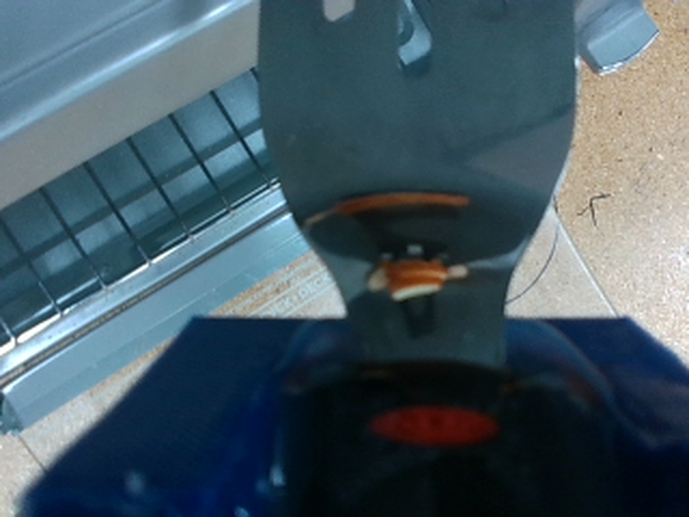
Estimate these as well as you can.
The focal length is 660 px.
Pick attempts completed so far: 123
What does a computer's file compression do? It makes files take up less storage space by encoding their data more efficiently.
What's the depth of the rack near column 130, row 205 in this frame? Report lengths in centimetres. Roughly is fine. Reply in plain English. Maybe 25 cm.
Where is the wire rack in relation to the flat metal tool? The wire rack is to the left of the flat metal tool.
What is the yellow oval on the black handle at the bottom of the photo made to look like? The oval is red, not yellow.
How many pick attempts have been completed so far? 123 pick attempts have been completed so far.
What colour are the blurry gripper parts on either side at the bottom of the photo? Dark blue
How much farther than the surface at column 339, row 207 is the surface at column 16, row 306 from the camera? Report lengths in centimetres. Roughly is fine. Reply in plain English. Estimated 15 cm.
